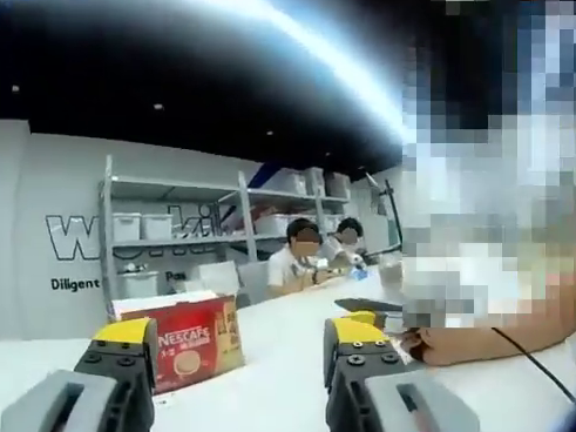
Q1. Judging by depth only, is the spot at pixel (x=174, y=58) nearer to the viewer than the spot at pixel (x=244, y=188)? Answer in JSON.
A1. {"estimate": true}

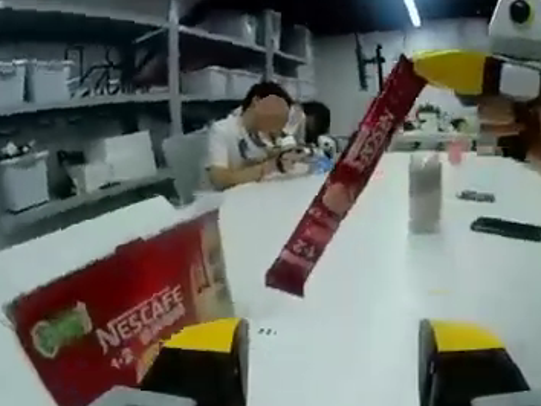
Q2. Judging by depth only, is the spot at pixel (x=242, y=90) nearer to the viewer than the spot at pixel (x=274, y=121)? Answer in JSON.
A2. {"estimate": false}

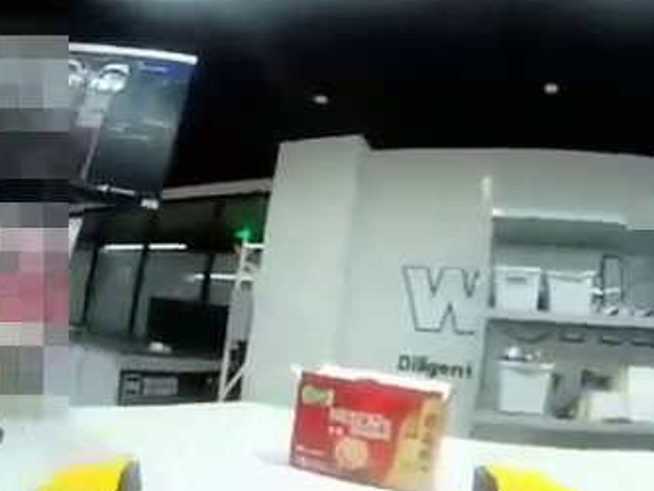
Q3. Judging by depth only, is the spot at pixel (x=118, y=358) nearer to the viewer than the spot at pixel (x=440, y=156)? Answer in JSON.
A3. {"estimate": true}

